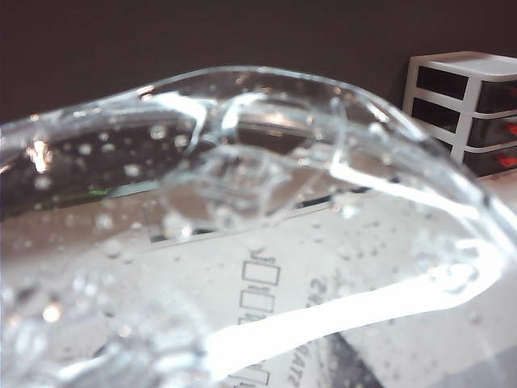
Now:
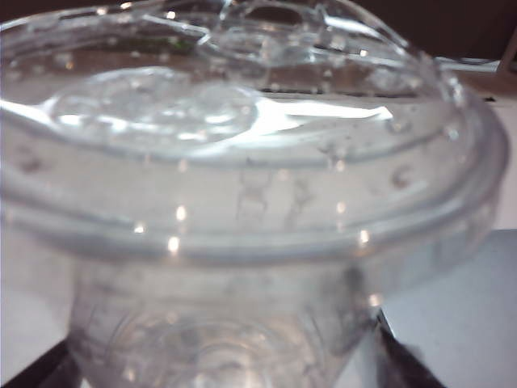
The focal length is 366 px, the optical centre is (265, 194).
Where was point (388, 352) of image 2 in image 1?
on the gripper
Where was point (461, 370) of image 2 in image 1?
out of view
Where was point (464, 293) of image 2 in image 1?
out of view
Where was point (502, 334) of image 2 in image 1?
out of view
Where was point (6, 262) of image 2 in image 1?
out of view
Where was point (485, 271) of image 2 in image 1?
out of view
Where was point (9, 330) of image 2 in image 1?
out of view
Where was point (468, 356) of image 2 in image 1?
out of view
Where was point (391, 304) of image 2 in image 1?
out of view
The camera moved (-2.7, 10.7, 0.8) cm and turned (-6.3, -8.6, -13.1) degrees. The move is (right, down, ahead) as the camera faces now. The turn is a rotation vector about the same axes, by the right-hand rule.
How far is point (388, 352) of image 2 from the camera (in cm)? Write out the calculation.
Same point in image 1: it moves with the camera, so can't triangulate
Depth by eye ≈ 9.0 cm
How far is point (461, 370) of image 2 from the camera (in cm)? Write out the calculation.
Same point in image 1: out of view, so can't triangulate
Depth by eye ≈ 16.0 cm
